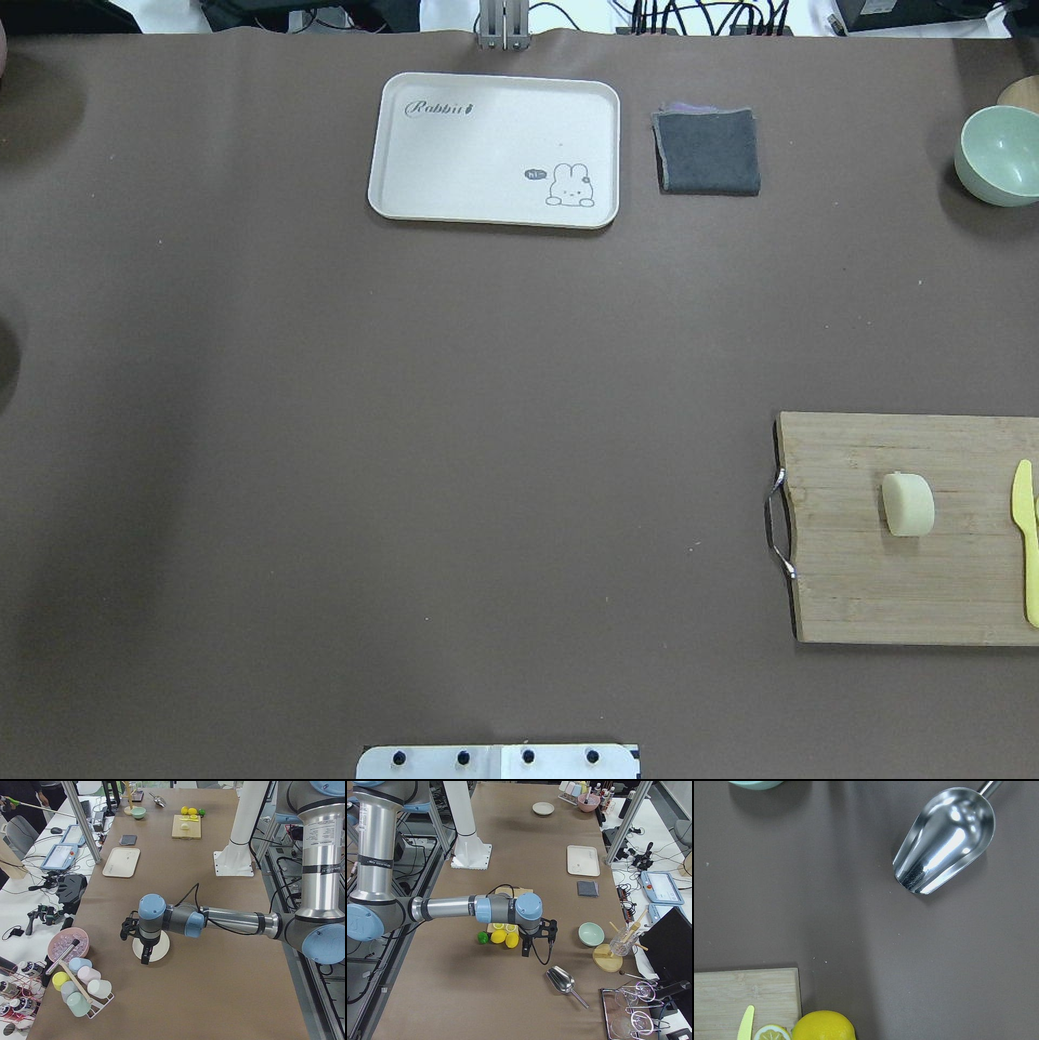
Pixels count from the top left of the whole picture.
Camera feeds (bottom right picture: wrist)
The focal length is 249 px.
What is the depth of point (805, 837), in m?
0.385
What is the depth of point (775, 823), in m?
0.391
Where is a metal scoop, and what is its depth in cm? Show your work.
Pixel: (945, 840)
Opposite edges: (921, 812), (981, 853)
Size in the image = √((981 − 921)² + (853 − 812)²) = 73 px
True size ≈ 9.6 cm
Distance = focal length × true size ÷ size in the image = 249 × 9.6 ÷ 73 = 32.7 cm
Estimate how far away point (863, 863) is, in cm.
37.6
